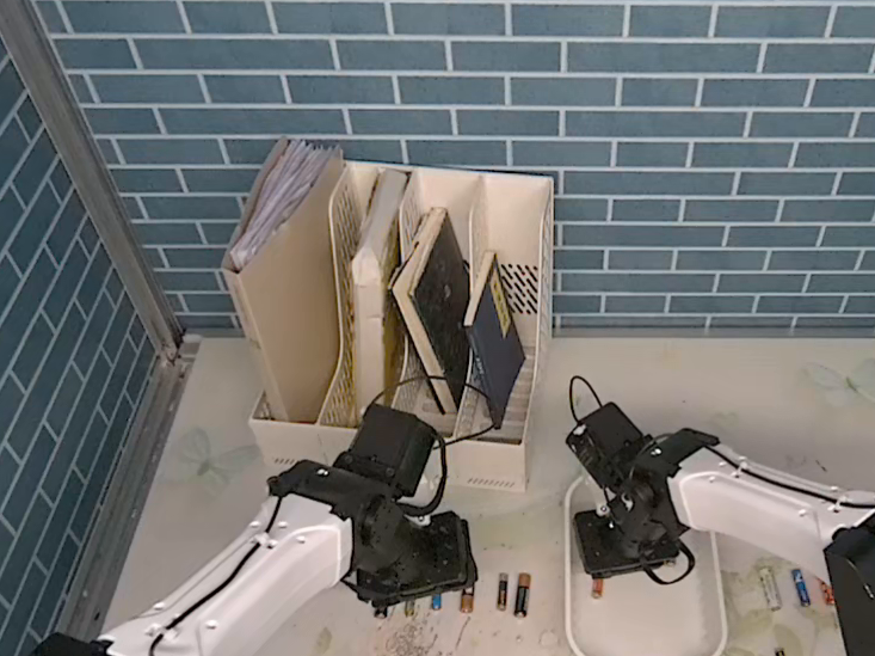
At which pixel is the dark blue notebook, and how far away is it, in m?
(499, 360), 1.118 m
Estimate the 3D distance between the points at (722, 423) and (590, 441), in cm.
35.2
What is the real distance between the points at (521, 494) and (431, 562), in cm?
27.7
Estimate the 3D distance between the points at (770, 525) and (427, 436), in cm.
29.1
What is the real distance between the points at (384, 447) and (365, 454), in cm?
1.7
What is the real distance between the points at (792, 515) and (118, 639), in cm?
43.5
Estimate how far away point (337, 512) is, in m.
0.609
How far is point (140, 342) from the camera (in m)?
1.219
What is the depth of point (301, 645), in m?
0.941
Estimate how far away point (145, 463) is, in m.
1.119
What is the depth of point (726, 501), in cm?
67.4
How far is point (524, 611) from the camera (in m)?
0.958
